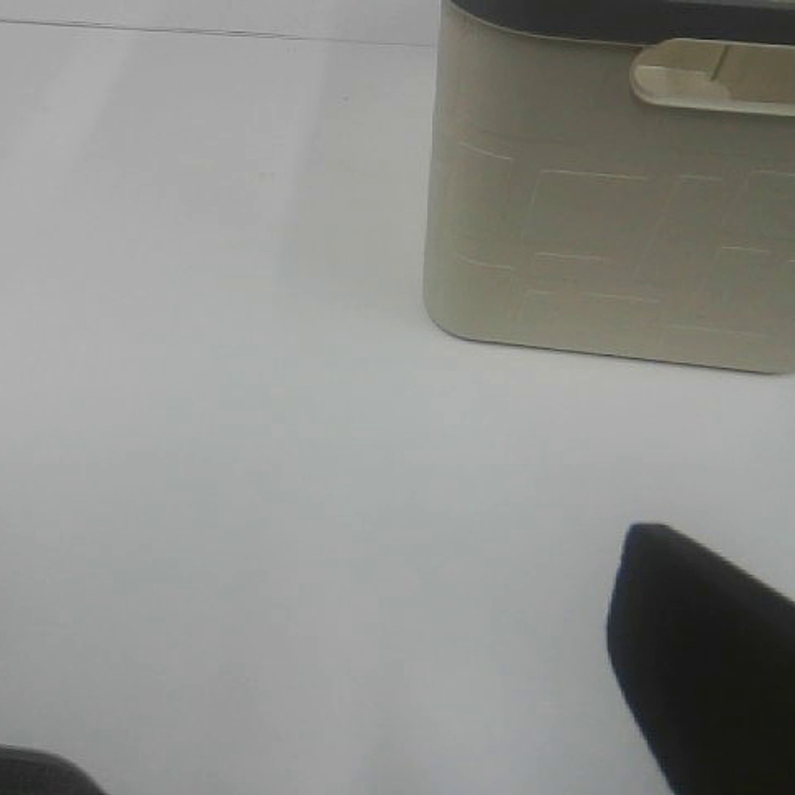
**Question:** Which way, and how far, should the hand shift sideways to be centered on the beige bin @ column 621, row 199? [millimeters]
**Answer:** Right: 149 mm.

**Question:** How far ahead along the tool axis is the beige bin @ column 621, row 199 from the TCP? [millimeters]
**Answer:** 268 mm.

